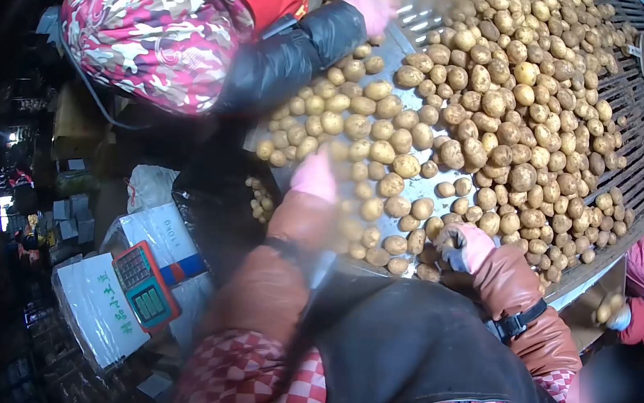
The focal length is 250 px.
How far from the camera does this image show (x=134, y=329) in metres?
0.71

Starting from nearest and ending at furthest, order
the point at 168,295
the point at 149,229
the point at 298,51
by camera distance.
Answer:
the point at 298,51 → the point at 168,295 → the point at 149,229

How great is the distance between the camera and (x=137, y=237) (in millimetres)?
708

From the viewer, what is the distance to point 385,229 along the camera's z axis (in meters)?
0.51

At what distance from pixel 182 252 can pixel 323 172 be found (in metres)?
0.67

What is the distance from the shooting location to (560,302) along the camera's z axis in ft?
1.18

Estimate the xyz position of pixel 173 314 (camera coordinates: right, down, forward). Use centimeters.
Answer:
(-45.4, 33.0, 60.4)

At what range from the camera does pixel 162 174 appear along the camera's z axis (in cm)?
110.6

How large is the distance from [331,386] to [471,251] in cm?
31.6

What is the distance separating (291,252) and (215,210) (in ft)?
1.85

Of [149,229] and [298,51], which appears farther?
[149,229]

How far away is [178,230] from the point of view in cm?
88.0

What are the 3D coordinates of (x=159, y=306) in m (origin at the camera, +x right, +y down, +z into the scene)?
(-0.483, 0.296, 0.572)

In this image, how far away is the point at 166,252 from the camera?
77.7 cm

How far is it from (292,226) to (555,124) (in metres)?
0.53

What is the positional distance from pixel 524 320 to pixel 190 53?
0.58 metres

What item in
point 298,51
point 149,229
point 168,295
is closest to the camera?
point 298,51

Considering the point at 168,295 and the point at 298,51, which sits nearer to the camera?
the point at 298,51

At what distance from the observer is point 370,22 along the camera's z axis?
358mm

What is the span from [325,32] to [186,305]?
2.926ft

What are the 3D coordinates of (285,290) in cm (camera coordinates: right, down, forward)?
(-5.3, 12.6, 34.0)

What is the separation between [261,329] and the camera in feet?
0.91
